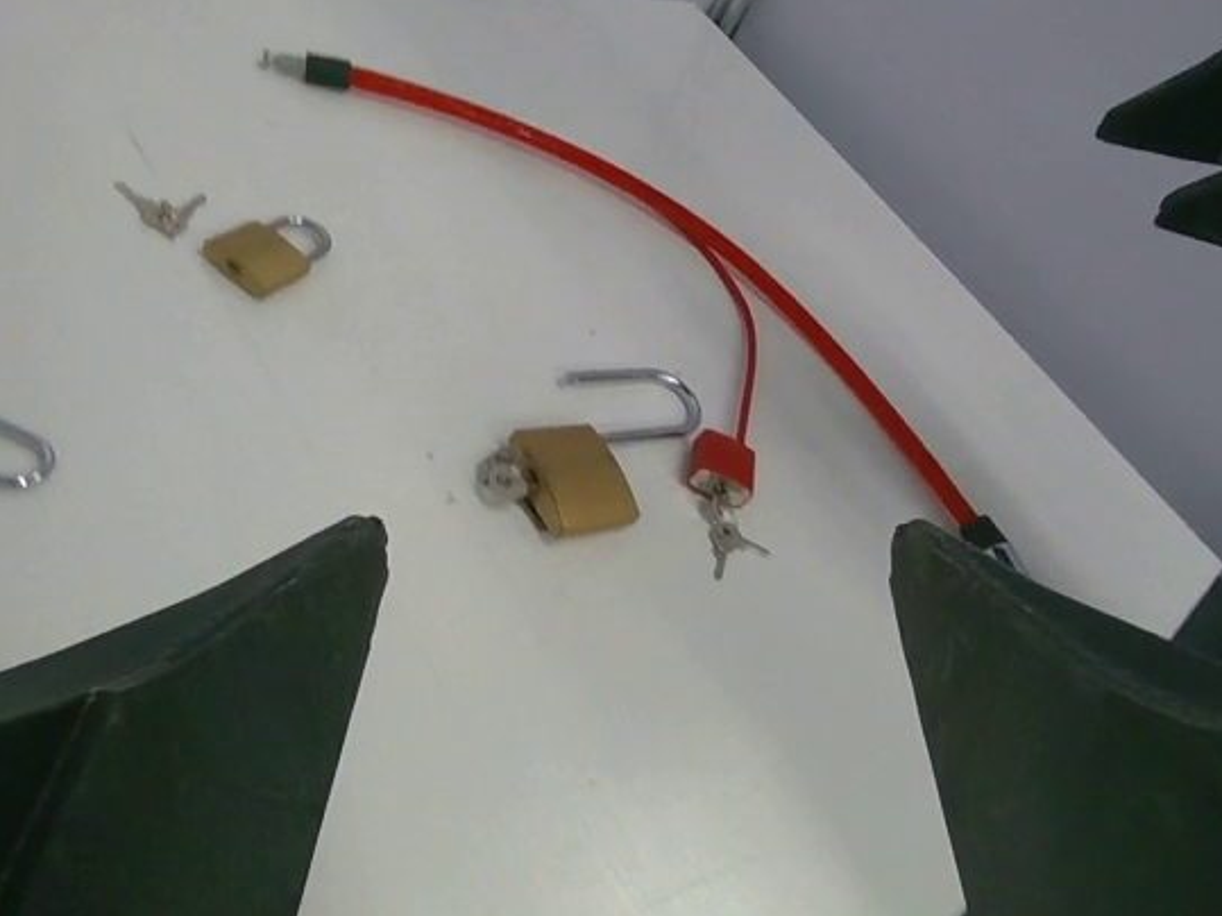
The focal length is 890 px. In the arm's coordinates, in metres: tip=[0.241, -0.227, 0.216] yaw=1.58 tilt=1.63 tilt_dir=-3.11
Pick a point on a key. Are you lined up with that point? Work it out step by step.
Key: at (724, 533)
Spot straight below the gripper: (357, 878)
Offset right in the picture ≈ 0.145 m
Offset up in the picture ≈ 0.181 m
Picture right, in the arm's axes = (cos(yaw), sin(yaw)) = (cos(1.58), sin(1.58)) = (-0.009, 1.000)
Picture up, in the arm's axes = (-sin(yaw), cos(yaw)) = (-1.000, -0.009)
Move = offset right * picture right + offset up * picture up = 0.145 * (-0.009, 1.000) + 0.181 * (-1.000, -0.009) = (-0.182, 0.143) m
New position = tip + move = (0.241, -0.227) + (-0.182, 0.143) = (0.059, -0.084) m
Distance to move = sqrt((-0.182)^2 + 0.143^2) = 0.231 m
Lined up (within 0.02 m)? 0.231 >= 0.02, so no
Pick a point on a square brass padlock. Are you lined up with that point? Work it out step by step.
Square brass padlock: at (576, 495)
Spot straight below the gripper: (357, 878)
Offset right in the picture ≈ 0.058 m
Offset up in the picture ≈ 0.164 m
Picture right, in the arm's axes = (cos(yaw), sin(yaw)) = (cos(1.58), sin(1.58)) = (-0.009, 1.000)
Picture up, in the arm's axes = (-sin(yaw), cos(yaw)) = (-1.000, -0.009)
Move = offset right * picture right + offset up * picture up = 0.058 * (-0.009, 1.000) + 0.164 * (-1.000, -0.009) = (-0.165, 0.057) m
New position = tip + move = (0.241, -0.227) + (-0.165, 0.057) = (0.076, -0.170) m
Distance to move = sqrt((-0.165)^2 + 0.057^2) = 0.175 m
Lined up (within 0.02 m)? 0.175 >= 0.02, so no
